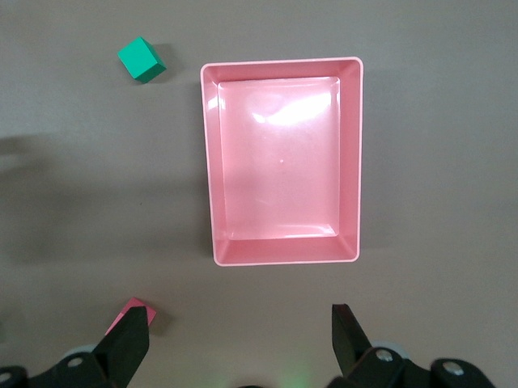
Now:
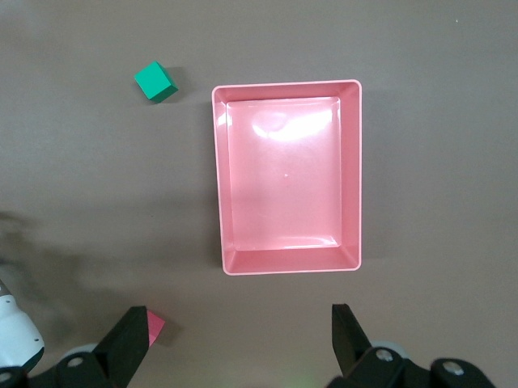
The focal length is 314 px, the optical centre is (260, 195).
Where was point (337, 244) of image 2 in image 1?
[334, 233]
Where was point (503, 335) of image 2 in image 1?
[503, 327]
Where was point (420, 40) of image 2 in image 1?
[428, 14]
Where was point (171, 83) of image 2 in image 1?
[157, 61]
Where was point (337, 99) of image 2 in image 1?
[337, 80]
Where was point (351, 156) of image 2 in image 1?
[351, 141]
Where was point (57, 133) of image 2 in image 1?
[37, 116]
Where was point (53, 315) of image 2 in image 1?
[41, 305]
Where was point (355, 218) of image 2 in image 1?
[354, 207]
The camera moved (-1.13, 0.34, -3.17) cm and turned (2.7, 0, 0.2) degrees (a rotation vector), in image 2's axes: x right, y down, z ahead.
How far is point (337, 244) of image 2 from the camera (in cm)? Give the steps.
In image 1: (334, 233)
Lens distortion: small
With the camera's turn undone = (334, 233) rotated by (-2.7, 0, -0.2) degrees = (335, 248)
Shift in y = 248 - 244 = 4 px, too small to triangulate
Depth by eye ≈ 64.3 cm
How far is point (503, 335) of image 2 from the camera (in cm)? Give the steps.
In image 1: (503, 327)
Lens distortion: small
With the camera's turn undone = (503, 327) rotated by (-2.7, 0, -0.2) degrees = (509, 344)
Shift in y = 344 - 335 = 9 px, too small to triangulate
Depth by eye ≈ 66.9 cm
